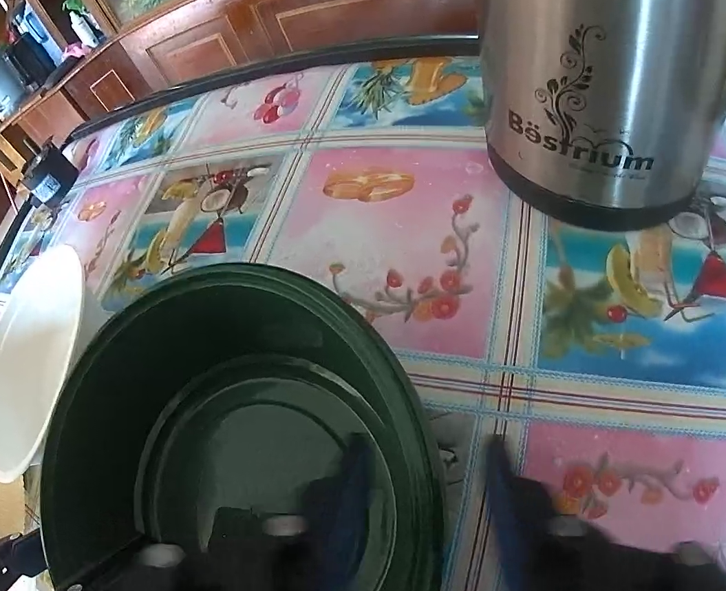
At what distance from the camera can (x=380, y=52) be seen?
300 mm

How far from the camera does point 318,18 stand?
892 mm

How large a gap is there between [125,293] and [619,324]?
297 mm

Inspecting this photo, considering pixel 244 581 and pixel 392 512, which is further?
pixel 392 512

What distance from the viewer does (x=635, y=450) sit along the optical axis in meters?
0.131

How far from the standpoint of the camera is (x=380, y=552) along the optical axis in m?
0.140

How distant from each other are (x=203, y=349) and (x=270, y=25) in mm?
1055

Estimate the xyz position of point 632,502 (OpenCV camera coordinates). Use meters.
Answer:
(0.100, 0.078, 0.122)

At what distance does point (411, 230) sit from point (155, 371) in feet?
0.468

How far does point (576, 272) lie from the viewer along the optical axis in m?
0.175

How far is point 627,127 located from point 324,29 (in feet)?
3.336

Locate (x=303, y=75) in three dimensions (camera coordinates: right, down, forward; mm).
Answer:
(-54, -183, 318)

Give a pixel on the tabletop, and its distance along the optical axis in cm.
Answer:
(638,407), 13.9 cm

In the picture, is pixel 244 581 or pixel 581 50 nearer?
pixel 244 581

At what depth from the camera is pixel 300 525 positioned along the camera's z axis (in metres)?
0.082

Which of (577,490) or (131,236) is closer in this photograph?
(577,490)

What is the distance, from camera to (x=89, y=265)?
0.300 m

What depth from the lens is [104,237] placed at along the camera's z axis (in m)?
0.309
